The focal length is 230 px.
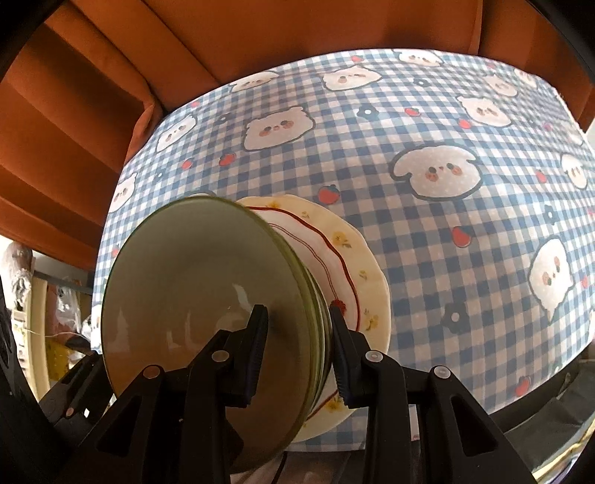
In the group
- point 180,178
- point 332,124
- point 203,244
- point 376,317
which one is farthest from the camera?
point 180,178

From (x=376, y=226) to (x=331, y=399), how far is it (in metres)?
0.153

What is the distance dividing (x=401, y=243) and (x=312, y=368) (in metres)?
0.161

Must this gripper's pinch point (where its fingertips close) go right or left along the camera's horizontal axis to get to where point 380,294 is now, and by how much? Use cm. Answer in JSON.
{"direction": "right", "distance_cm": 5.6}

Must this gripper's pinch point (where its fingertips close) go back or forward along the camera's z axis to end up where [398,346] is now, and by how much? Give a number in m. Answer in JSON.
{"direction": "forward", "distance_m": 0.040}

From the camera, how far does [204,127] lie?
32.8 centimetres

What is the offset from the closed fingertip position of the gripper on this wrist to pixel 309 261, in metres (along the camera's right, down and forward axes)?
(0.009, -0.032, 0.032)

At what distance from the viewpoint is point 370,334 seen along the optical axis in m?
0.139

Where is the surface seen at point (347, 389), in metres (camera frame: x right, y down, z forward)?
(0.017, 0.045, 0.066)

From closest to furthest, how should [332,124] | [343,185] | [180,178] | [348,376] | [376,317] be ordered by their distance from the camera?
[348,376] → [376,317] → [343,185] → [332,124] → [180,178]

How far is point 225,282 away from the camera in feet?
0.434

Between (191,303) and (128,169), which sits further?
(128,169)

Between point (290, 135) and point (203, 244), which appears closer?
point (203, 244)

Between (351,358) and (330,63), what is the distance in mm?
458

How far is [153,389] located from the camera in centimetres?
5.5

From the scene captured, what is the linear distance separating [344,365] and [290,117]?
12.21 inches

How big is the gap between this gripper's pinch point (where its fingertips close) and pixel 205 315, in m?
0.060

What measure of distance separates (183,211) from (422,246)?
19.2 centimetres

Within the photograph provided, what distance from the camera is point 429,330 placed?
0.543 ft

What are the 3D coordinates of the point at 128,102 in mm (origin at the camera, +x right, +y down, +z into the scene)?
(-364, -333, 312)

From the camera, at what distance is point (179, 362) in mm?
128

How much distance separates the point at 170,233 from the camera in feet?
0.370

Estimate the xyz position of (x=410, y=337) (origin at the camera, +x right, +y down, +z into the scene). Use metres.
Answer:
(0.098, 0.070, 0.168)

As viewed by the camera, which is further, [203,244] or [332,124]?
[332,124]

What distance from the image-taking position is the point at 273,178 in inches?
9.87

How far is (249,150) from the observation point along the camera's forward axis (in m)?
0.276

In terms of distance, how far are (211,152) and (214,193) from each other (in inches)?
3.19
